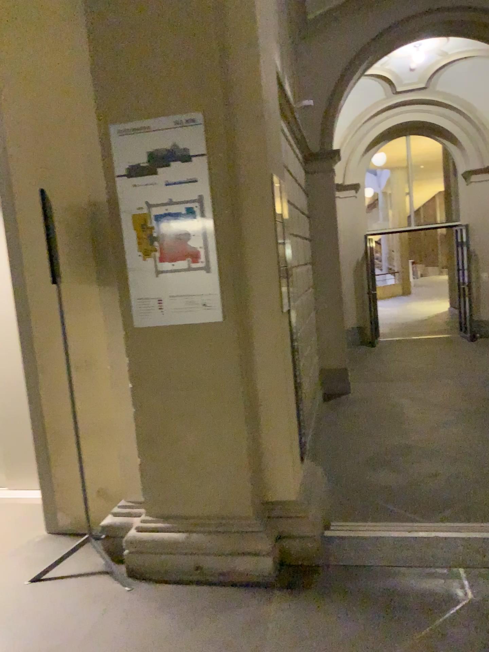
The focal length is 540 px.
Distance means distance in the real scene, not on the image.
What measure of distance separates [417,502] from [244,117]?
2909 mm

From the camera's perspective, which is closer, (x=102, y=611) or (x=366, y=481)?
(x=102, y=611)

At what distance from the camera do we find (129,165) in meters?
2.41

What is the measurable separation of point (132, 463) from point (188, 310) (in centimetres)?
92

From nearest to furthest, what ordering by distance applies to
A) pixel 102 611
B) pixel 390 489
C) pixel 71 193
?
pixel 102 611 → pixel 71 193 → pixel 390 489

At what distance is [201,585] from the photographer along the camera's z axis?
8.00 feet

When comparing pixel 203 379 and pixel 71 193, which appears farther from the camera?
pixel 71 193

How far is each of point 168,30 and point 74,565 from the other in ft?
8.35

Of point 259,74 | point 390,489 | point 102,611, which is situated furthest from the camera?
point 390,489

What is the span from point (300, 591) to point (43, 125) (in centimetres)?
259

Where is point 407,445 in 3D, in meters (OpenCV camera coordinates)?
(1.50, 1.16, 4.95)

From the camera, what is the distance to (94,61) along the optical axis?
7.97ft

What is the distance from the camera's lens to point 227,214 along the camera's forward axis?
2.44 metres

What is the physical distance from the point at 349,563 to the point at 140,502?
105cm

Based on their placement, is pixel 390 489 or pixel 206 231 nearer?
pixel 206 231

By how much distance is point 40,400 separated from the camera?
118 inches

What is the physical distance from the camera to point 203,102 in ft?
7.58

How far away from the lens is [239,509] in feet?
8.25

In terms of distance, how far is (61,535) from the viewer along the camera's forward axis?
3.06 m

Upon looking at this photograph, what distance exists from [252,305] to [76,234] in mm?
1016

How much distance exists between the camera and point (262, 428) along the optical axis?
2543mm

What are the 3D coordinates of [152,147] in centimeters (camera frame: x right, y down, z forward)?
(-40, -75, 238)

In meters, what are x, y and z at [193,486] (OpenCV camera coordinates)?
(-0.24, 0.79, 2.55)
